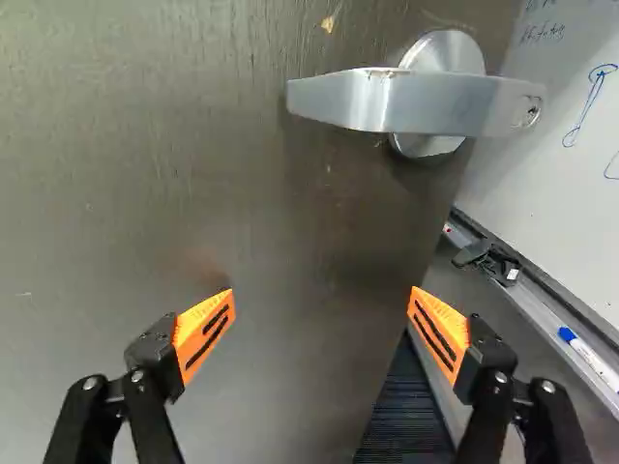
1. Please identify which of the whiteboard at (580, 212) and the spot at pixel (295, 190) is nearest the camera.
spot at pixel (295, 190)
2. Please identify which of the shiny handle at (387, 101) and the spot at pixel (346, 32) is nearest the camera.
shiny handle at (387, 101)
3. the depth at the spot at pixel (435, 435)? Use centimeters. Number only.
83.7
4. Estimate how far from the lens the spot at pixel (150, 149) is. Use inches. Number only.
4.6
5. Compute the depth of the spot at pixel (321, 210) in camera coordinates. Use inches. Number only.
7.0
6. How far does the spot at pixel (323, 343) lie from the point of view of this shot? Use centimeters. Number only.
26.6
